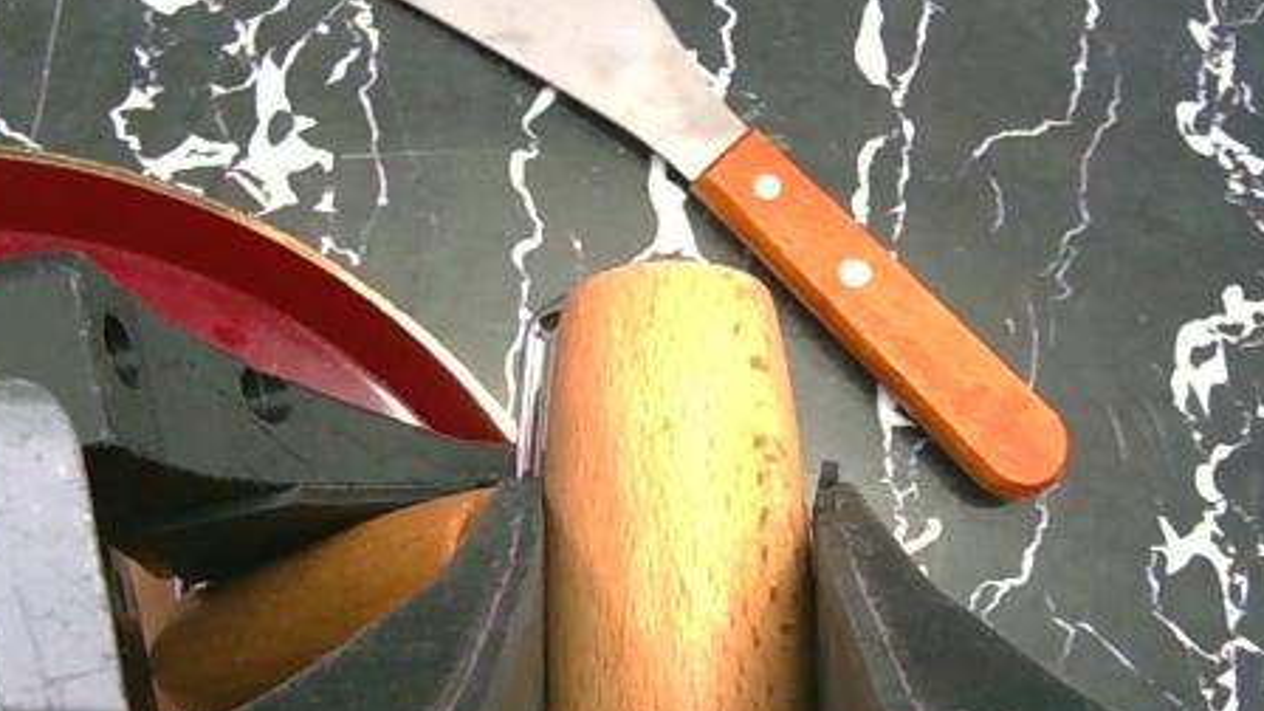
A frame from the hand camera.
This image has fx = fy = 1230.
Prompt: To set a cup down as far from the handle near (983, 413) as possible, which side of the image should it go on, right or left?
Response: left

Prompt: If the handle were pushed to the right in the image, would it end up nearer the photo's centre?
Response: no

